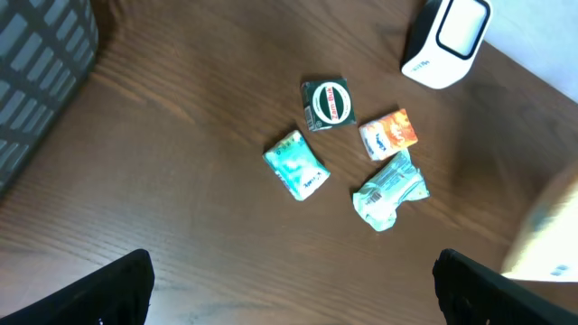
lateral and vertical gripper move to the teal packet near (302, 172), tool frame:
right by 0.014 m, then down by 0.097 m
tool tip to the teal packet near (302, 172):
0.266 m
